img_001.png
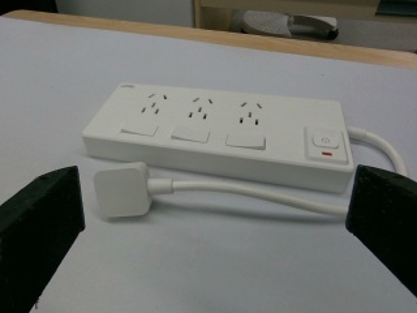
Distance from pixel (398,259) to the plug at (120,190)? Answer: roughly 0.154 m
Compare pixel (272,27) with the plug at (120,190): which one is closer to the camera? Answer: the plug at (120,190)
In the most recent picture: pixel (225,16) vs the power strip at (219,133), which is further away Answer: pixel (225,16)
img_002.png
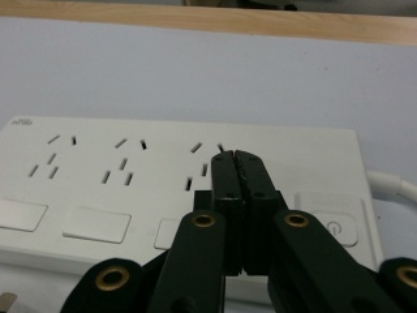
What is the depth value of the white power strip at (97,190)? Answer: roughly 0.142 m
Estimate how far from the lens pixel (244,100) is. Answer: roughly 0.209 m
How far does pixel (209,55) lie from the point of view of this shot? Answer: roughly 0.252 m
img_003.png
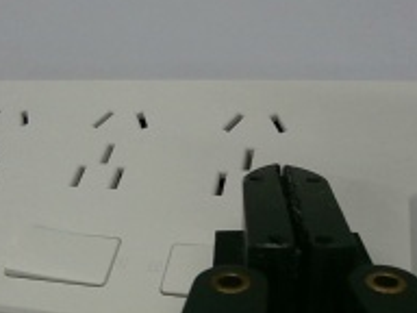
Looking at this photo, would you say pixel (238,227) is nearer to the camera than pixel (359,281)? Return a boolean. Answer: false
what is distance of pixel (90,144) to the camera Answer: roughly 0.151 m
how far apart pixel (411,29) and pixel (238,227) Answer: roughly 0.133 m
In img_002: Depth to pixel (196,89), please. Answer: roughly 0.223 m
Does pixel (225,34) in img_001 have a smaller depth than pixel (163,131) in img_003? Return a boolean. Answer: false
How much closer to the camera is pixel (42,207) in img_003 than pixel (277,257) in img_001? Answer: 0.043 m
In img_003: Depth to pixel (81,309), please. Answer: roughly 0.114 m
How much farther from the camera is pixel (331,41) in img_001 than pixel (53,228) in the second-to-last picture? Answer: 1.649 m
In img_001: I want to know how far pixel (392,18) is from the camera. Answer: roughly 1.199 m
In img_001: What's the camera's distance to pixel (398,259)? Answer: roughly 0.080 m
